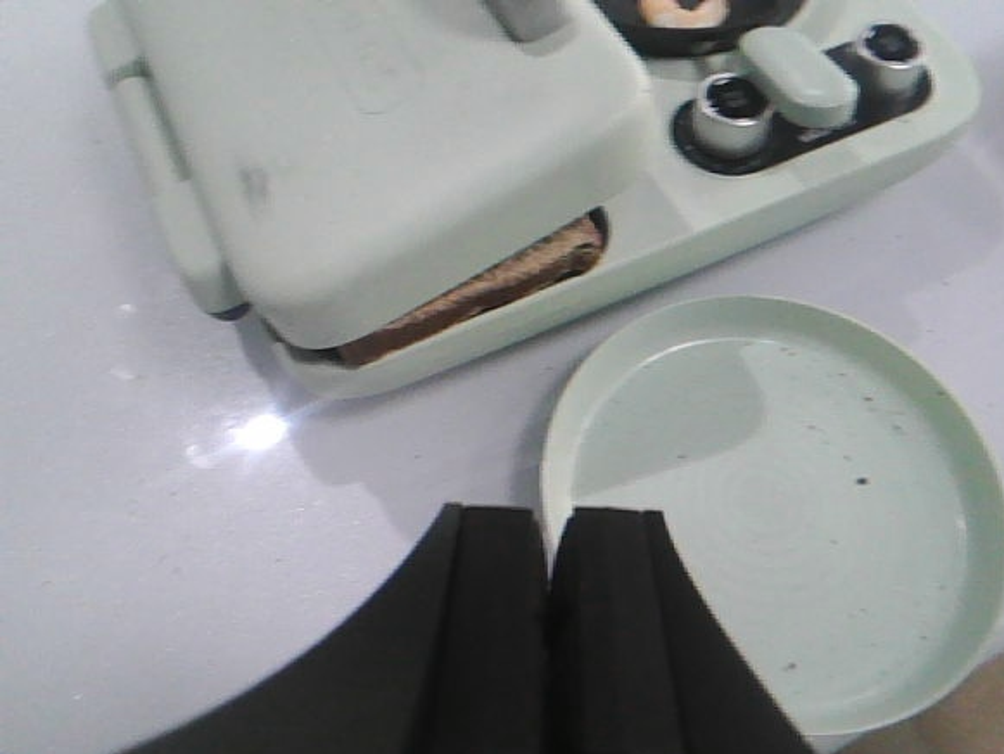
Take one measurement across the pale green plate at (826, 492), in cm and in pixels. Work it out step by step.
Actual size ≈ 18.6 cm
Edge pixels: (602, 345), (983, 643)
Size in the image = √((983 − 602)² + (643 − 345)²) = 484 px
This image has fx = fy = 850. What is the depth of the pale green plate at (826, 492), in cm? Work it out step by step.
Depth = focal length × actual size / size in the image = 850 × 18.6 / 484 = 32.7 cm
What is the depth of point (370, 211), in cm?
28.8
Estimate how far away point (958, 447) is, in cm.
36.0
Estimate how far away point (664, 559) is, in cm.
10.2
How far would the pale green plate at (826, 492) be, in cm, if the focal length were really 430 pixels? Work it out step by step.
Depth = focal length × actual size / size in the image = 430 × 18.6 / 484 = 16.5 cm
